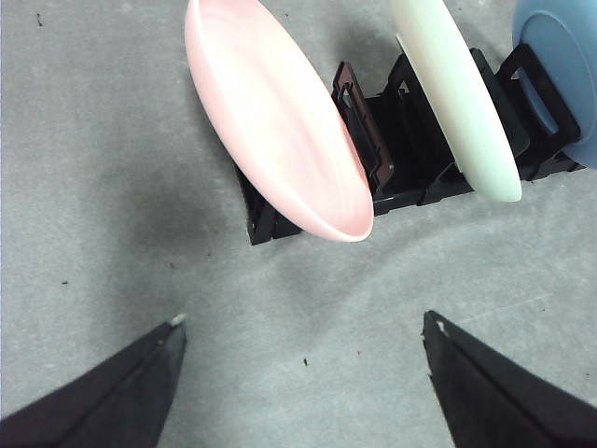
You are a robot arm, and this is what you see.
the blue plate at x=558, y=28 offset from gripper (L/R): Right: 0.208 m.
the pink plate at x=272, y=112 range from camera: 0.299 m.
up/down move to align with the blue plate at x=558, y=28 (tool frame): Up: 0.100 m.
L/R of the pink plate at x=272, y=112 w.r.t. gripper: Left.
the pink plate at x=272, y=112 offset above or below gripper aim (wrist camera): Up: 0.040 m.
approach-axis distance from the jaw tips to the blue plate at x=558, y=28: 0.281 m.
